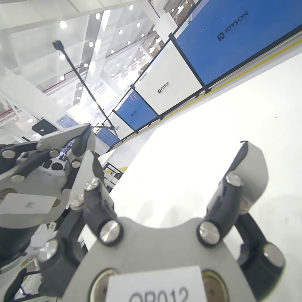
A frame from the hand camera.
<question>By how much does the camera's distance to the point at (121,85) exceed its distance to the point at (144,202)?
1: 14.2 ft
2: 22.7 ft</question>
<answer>2</answer>
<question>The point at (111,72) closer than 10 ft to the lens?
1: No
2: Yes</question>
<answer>1</answer>
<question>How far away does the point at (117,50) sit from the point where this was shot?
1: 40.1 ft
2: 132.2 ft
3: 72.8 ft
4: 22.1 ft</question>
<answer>4</answer>
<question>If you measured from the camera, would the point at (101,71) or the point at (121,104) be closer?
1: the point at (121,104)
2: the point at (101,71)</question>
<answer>1</answer>
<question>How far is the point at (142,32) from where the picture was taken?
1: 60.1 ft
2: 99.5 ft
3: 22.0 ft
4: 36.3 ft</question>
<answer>3</answer>
